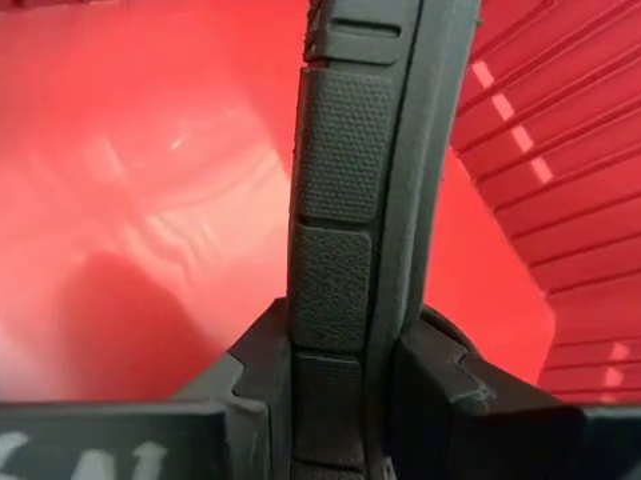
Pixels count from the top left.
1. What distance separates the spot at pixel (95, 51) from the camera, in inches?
Approximately 8.8 in
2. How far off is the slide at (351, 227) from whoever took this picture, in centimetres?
Approximately 7.6 cm
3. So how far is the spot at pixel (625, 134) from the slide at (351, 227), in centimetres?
Approximately 34.5 cm
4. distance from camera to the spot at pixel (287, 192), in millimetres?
Approximately 280 mm
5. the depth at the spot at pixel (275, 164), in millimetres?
Approximately 282 mm
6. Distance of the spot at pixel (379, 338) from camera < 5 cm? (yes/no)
No
